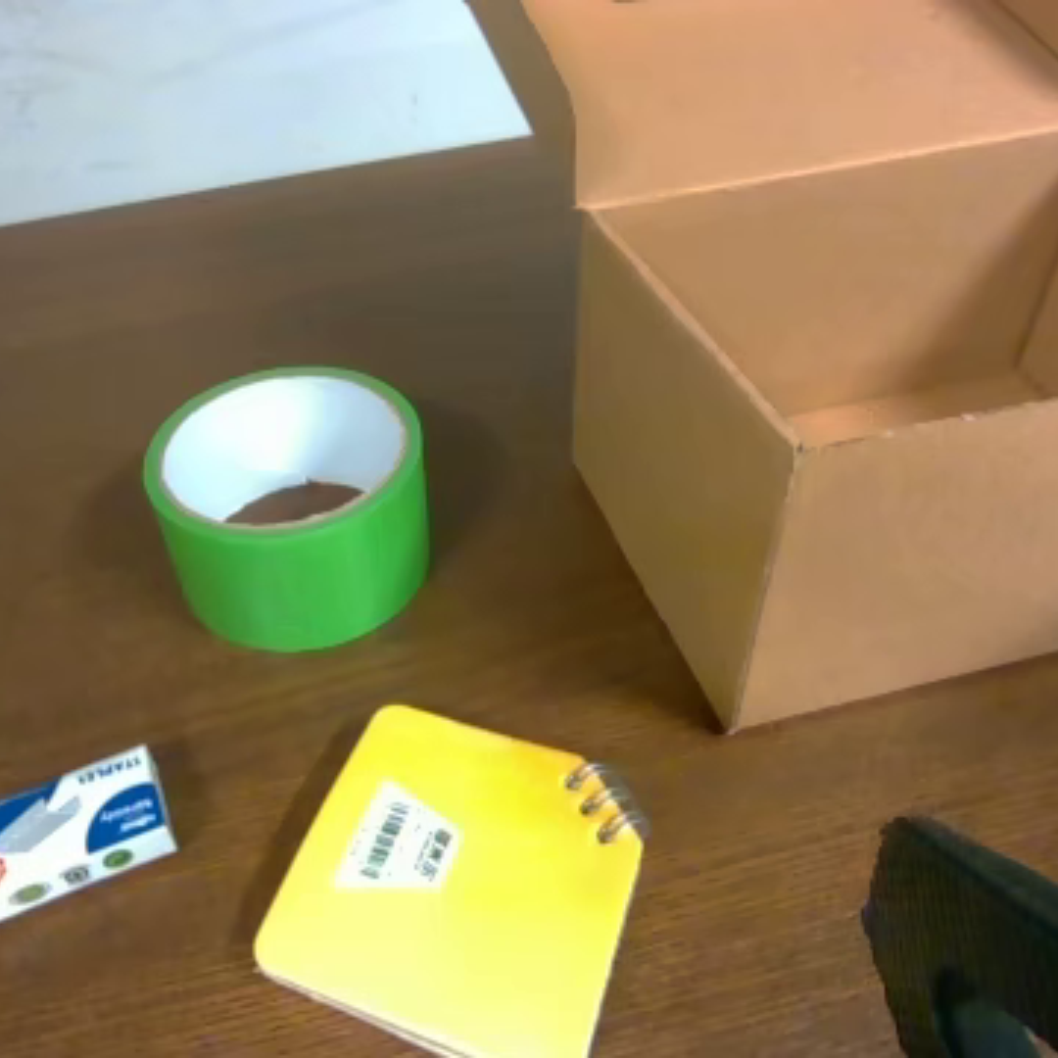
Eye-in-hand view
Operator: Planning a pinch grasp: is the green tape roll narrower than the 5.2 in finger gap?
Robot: Yep.
